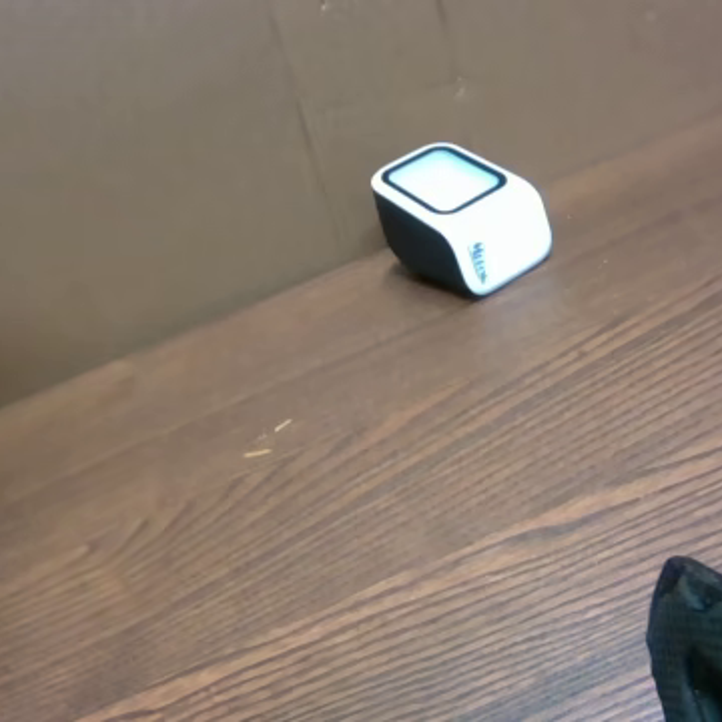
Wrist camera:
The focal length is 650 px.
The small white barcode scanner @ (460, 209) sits 43.5 cm from the gripper's fingertips.
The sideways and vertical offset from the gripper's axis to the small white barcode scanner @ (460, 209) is 12.1 cm right and 3.8 cm down.
